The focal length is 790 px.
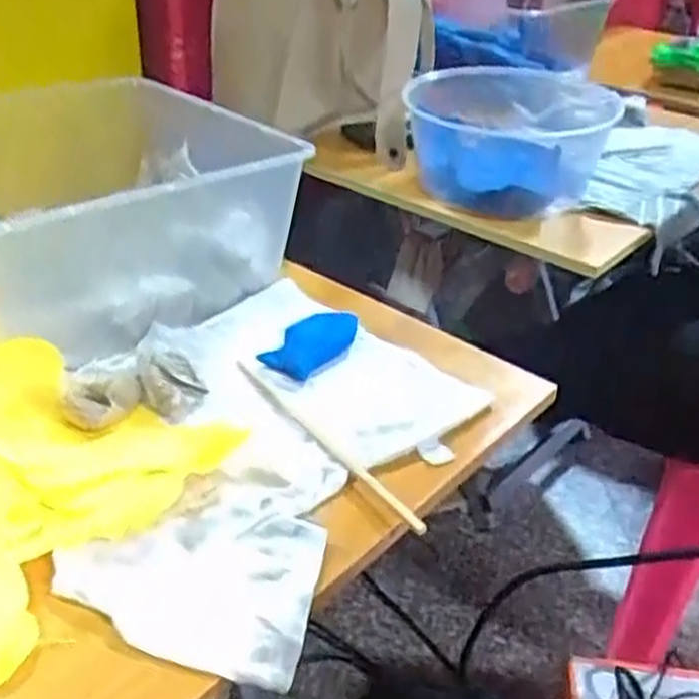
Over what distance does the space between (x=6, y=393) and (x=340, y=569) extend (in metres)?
0.271

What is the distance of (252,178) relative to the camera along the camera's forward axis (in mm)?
677

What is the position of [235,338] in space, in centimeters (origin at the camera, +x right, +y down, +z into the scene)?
(-9.3, -0.9, 64.5)

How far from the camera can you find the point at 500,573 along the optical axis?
3.701ft

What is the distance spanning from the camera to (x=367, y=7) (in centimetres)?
87.8

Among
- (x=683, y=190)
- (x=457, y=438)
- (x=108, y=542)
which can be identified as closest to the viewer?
(x=108, y=542)

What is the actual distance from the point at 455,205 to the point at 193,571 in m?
0.492

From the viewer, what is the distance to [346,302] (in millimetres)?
719

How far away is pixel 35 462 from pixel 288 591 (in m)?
0.185

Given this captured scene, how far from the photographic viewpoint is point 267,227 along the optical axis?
0.708m

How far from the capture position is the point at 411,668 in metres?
1.002

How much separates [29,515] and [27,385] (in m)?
0.130

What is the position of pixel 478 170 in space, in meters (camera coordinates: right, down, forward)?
(0.148, -0.206, 0.897)

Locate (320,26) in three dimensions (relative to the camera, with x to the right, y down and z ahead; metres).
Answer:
(-0.033, -0.376, 0.908)

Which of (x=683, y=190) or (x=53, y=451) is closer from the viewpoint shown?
(x=53, y=451)

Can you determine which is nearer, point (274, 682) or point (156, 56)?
point (274, 682)

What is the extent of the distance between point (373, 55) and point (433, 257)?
1.056ft

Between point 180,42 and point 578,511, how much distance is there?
88.2 cm

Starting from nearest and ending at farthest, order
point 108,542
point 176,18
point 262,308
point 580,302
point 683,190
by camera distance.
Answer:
1. point 108,542
2. point 262,308
3. point 683,190
4. point 176,18
5. point 580,302

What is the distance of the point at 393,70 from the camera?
2.941 feet

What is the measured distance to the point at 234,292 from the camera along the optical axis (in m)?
0.708

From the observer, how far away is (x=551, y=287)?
1.139 m
